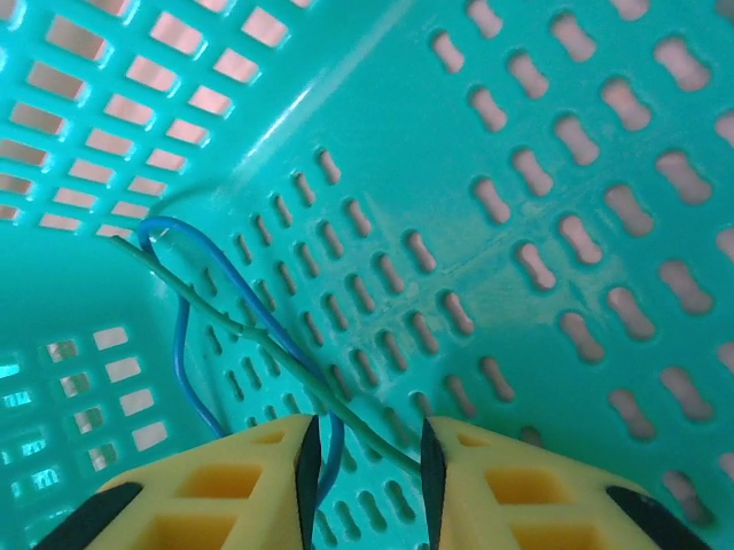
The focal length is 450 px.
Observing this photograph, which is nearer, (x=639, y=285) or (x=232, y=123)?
(x=639, y=285)

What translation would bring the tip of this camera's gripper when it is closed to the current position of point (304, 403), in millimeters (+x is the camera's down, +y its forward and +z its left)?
(0, 25, 17)

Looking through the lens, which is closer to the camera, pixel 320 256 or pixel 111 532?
pixel 111 532

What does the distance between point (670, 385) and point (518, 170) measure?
0.149 feet

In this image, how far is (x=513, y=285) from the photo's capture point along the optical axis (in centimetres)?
8.7

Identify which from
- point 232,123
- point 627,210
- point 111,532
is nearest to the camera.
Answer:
point 111,532

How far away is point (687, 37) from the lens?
69 millimetres

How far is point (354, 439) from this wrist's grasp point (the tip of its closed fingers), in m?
0.019

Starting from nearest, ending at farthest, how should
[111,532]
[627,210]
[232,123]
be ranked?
[111,532] < [627,210] < [232,123]

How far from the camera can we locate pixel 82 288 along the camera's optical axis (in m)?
0.130

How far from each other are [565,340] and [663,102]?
43mm

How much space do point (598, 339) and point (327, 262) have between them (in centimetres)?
6.1

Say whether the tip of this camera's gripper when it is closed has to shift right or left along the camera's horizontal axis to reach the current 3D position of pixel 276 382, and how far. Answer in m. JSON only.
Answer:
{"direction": "left", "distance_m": 0.025}

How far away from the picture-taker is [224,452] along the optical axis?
0.242 ft

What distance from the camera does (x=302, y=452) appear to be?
7.5 cm

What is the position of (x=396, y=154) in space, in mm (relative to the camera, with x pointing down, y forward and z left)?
(-26, 97, -7)

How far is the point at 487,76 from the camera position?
85mm

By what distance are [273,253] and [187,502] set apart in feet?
0.226

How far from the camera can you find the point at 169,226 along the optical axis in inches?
4.89

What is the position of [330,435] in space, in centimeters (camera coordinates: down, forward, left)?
(4.1, 11.4, 0.9)

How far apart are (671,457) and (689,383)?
14mm

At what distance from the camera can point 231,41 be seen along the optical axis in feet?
0.300

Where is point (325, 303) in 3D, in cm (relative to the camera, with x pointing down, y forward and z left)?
(0.7, 11.2, 1.0)

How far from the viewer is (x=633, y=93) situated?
73 millimetres

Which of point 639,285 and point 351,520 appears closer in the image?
point 639,285

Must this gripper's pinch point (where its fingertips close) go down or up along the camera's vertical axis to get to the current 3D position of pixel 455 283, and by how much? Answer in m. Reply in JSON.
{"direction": "up", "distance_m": 0.032}

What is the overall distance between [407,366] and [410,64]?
0.211 feet
